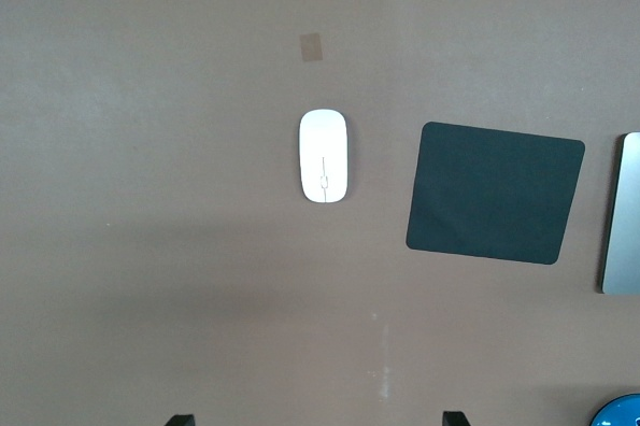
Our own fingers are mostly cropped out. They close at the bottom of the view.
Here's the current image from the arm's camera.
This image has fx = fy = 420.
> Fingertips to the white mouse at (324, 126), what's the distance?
~41.3cm
